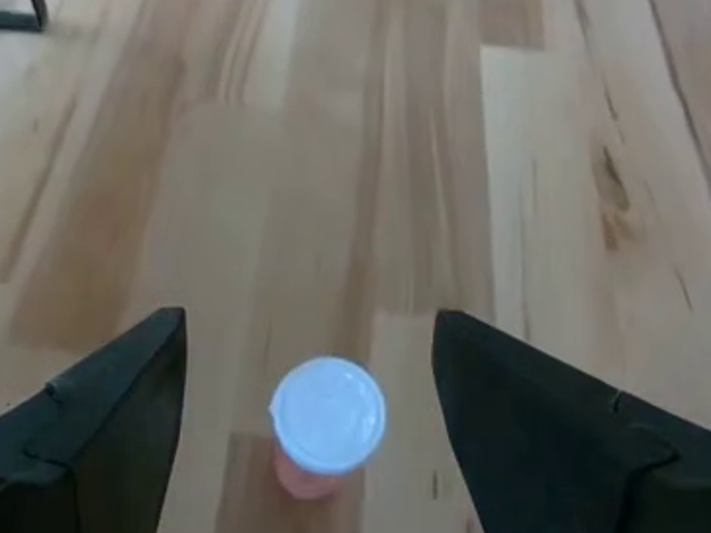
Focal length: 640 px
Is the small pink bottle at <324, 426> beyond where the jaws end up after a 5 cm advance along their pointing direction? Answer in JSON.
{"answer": false}
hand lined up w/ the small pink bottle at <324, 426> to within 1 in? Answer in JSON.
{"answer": false}
